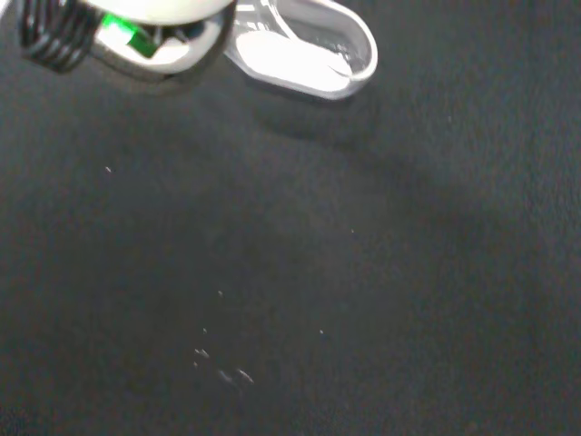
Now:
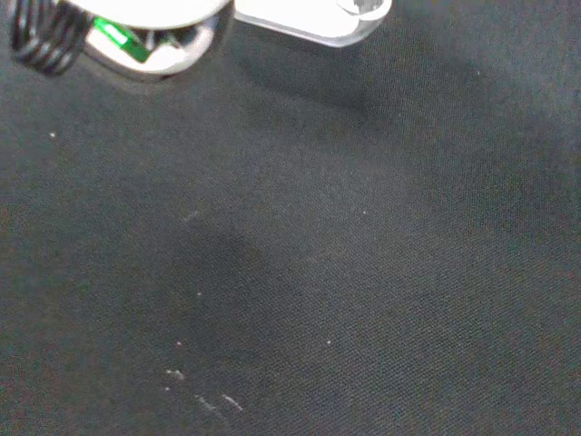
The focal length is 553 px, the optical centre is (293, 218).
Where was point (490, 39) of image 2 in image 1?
[459, 93]
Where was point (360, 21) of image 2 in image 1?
[351, 80]
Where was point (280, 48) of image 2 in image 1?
[286, 100]
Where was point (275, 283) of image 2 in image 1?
[279, 286]
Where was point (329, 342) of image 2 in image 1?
[321, 334]
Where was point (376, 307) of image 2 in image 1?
[360, 307]
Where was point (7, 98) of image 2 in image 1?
[72, 138]
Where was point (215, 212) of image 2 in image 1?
[233, 229]
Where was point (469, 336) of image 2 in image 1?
[435, 332]
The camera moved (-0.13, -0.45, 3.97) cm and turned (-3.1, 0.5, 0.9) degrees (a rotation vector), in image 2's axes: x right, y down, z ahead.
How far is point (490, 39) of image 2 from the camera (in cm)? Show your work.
In image 1: (459, 93)
Lens distortion: small
Without the rotation = (459, 93) rotated by (3.1, -0.5, -0.9) degrees = (454, 59)
Disparity in x = 454 - 490 = -36 px
Pixels from centre = 454 - 293 = 161 px
Depth = (focal length * move right - pixels from centre * move ahead) / disparity = (553 * (-0.13) - 161 * 3.97) / (-36) = (-71.89 - 639.17) / (-36) = -711.06 / (-36) = 19.8 cm
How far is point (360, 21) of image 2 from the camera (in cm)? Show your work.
In image 1: (351, 80)
Lens distortion: small
Without the rotation = (351, 80) rotated by (3.1, -0.5, -0.9) degrees = (345, 47)
Disparity in y = 47 - 21 = 26 px
Pixels from centre = 47 - 218 = -171 px
Depth = (focal length * move down - pixels from centre * move ahead) / disparity = (553 * (-0.45) - (-171) * 3.97) / 26 = (-248.85 - (-678.87)) / 26 = 430.02 / 26 = 16.5 cm
